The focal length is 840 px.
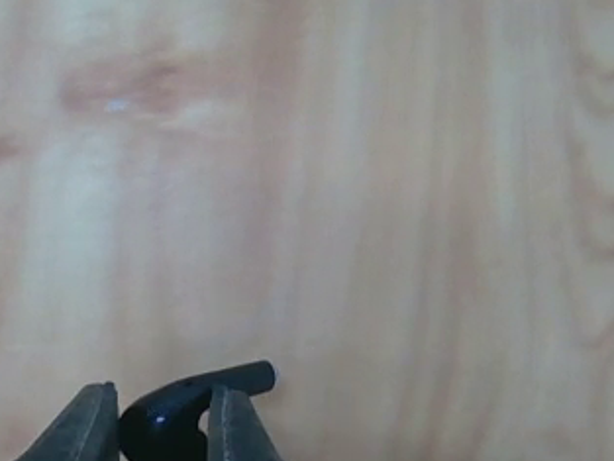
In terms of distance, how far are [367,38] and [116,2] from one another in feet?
0.174

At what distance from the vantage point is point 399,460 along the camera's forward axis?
0.554 feet

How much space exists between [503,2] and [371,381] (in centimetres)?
8.2

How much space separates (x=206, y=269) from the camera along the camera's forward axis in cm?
17.2

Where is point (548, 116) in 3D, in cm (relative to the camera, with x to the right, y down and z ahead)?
(4.8, -2.2, 18.2)

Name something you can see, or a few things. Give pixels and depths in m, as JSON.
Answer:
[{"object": "black earbud", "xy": [163, 442], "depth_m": 0.133}]

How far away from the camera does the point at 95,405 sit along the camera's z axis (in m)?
0.128

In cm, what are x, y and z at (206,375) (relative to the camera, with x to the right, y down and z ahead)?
(-2.0, 2.9, 16.7)

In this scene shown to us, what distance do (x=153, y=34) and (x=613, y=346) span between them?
0.113 meters

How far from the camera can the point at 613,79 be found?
0.184m

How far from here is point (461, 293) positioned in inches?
6.89

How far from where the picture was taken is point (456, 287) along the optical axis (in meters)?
0.175

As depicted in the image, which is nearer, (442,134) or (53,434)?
(53,434)

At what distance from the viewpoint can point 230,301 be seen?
0.171m

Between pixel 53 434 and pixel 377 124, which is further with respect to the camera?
pixel 377 124

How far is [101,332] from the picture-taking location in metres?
0.168

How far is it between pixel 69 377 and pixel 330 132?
73mm
